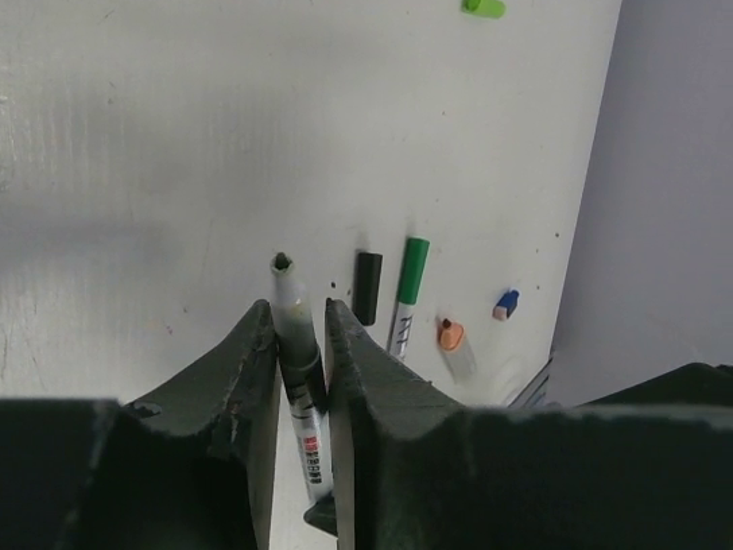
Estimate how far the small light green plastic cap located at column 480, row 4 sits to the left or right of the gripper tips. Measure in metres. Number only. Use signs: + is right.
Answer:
0.102
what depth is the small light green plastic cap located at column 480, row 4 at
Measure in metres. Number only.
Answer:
0.310
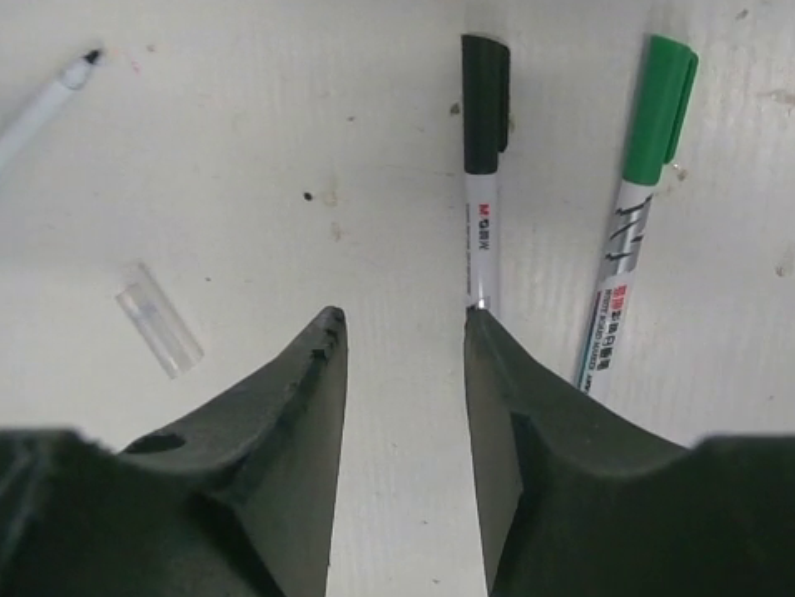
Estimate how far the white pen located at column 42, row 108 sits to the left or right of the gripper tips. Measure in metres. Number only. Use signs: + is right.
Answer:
-0.136
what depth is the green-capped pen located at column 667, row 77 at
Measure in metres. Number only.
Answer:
0.180
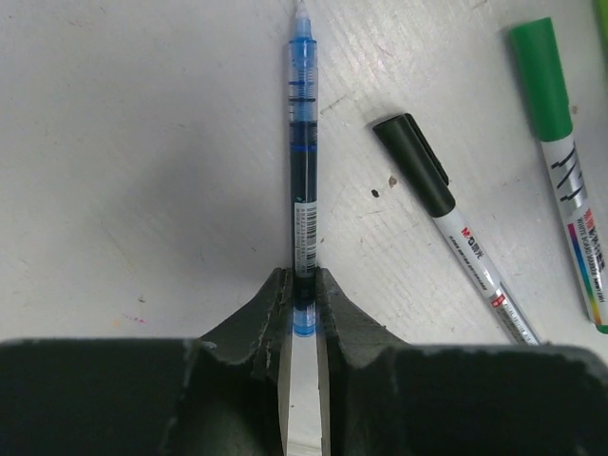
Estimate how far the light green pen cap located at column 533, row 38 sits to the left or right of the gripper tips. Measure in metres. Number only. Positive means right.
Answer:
0.073
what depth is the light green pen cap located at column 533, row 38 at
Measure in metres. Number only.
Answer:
0.118
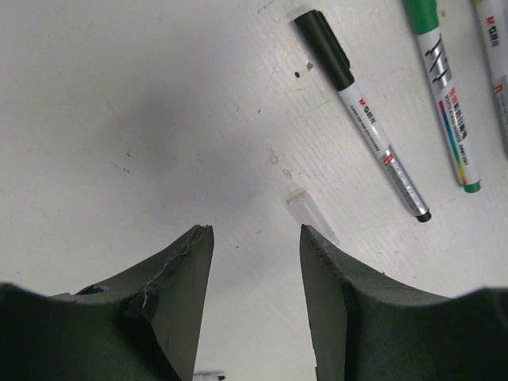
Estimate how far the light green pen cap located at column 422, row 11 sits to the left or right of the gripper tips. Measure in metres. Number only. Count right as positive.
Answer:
0.080
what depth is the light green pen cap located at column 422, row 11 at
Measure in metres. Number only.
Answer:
0.149
